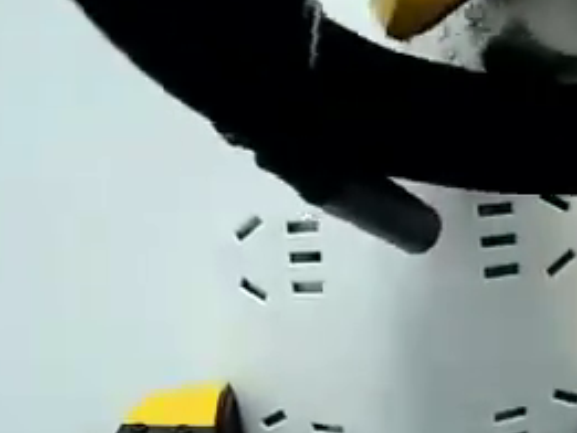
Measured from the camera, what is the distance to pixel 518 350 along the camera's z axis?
0.09 metres

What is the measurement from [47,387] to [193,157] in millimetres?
113

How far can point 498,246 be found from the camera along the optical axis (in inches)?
3.58

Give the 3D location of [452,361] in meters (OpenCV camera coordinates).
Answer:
(0.033, 0.032, 0.093)

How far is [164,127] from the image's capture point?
137 millimetres

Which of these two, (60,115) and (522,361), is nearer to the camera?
(522,361)

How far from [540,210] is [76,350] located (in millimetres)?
154

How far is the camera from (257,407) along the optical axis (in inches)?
4.31

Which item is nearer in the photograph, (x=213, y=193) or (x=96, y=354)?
(x=213, y=193)

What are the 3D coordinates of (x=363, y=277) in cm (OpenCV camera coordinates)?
(1.6, 1.3, 9.9)

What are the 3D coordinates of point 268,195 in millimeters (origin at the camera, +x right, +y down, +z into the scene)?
(-5, -5, 111)

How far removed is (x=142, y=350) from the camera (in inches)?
5.49

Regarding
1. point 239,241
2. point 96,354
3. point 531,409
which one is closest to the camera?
point 531,409

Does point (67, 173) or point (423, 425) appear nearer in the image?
point (423, 425)

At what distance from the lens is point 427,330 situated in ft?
0.31

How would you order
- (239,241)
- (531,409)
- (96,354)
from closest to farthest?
(531,409) → (239,241) → (96,354)

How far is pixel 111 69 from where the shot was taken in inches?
5.86

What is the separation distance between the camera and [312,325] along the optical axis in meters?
0.10

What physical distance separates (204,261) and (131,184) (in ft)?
0.12

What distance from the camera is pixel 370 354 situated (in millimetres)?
99

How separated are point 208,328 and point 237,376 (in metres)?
0.02

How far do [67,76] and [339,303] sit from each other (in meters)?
0.13

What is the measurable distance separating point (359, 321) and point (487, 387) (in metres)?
0.03
